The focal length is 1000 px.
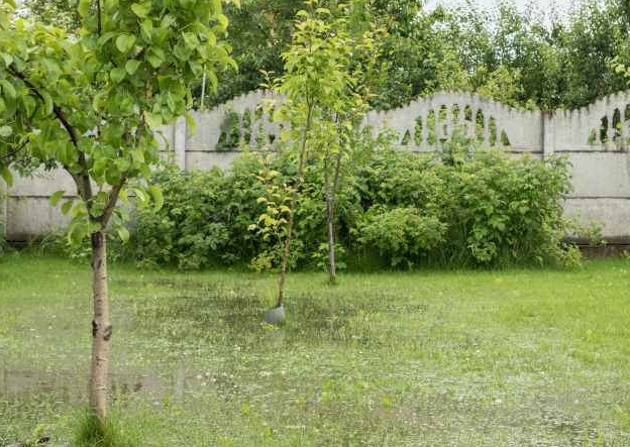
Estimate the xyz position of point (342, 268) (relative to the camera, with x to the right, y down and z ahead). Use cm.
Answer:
(38, 61, 1370)

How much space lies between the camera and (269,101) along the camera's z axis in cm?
1068

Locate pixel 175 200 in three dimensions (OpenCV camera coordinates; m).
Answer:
(-1.93, -0.33, 13.92)

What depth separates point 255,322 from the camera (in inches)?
355

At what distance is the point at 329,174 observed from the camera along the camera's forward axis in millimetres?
12487

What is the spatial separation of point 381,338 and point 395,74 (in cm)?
1409

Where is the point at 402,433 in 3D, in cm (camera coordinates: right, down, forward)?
(45, 107, 523)

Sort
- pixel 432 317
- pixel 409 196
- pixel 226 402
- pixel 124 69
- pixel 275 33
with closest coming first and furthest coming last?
pixel 124 69
pixel 226 402
pixel 432 317
pixel 409 196
pixel 275 33

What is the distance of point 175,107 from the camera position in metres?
4.66

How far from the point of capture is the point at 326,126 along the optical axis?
439 inches

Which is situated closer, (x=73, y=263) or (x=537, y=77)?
(x=73, y=263)

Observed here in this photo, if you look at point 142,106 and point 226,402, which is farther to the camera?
point 226,402

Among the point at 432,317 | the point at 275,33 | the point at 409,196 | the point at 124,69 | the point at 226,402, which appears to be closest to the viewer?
the point at 124,69

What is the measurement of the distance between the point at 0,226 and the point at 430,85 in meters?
10.0

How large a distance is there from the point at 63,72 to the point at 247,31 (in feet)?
64.3

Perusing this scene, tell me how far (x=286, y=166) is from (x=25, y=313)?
5.17 metres

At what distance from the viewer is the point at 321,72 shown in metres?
9.78

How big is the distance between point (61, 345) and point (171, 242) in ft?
19.7

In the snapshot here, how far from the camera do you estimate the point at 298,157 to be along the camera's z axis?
1334cm

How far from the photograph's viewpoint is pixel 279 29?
23.3 metres

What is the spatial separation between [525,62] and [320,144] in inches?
652

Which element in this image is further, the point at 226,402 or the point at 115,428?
the point at 226,402

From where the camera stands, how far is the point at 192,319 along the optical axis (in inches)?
363
